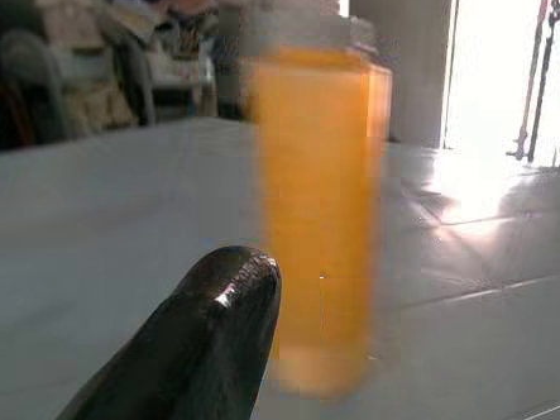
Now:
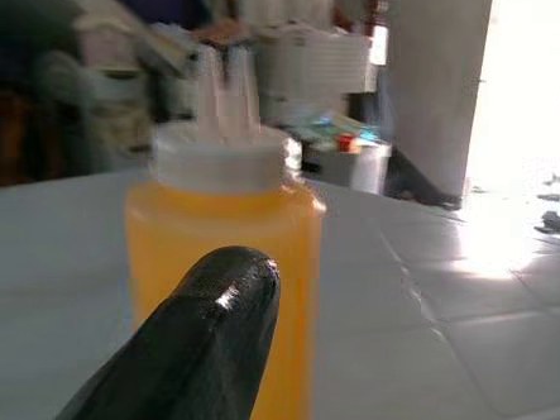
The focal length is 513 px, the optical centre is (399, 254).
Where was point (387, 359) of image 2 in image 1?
[387, 250]
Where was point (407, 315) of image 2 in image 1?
[400, 221]
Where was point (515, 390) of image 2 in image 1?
[496, 264]
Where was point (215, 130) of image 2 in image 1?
moved
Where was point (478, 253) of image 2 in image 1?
[457, 177]
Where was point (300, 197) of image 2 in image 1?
moved
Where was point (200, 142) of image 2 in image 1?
moved
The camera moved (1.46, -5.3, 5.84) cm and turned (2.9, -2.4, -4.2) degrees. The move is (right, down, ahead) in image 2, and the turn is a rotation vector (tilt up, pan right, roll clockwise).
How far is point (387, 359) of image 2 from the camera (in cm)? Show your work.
Same point in image 1: (387, 250)
Lens distortion: small
Corrected for the turn = (387, 250) rotated by (-2.9, 2.4, 4.2) degrees = (408, 276)
Disparity in y = 276 - 359 = -83 px
Pixels from centre = 276 - 254 = 22 px
Depth = (focal length · move down - pixels from centre · move ahead) / disparity = (513 · (-5.3) - 22 · 5.84) / (-83) = (-2718.9 - 128.48) / (-83) = -2847.38 / (-83) = 34.3 cm
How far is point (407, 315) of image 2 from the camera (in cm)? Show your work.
Same point in image 1: (400, 221)
Lens distortion: small
Corrected for the turn = (400, 221) rotated by (-2.9, 2.4, 4.2) degrees = (423, 248)
Disparity in y = 248 - 315 = -67 px
Pixels from centre = 248 - 254 = -6 px
Depth = (focal length · move down - pixels from centre · move ahead) / disparity = (513 · (-5.3) - (-6) · 5.84) / (-67) = (-2718.9 - (-35.04)) / (-67) = -2683.86 / (-67) = 40.1 cm
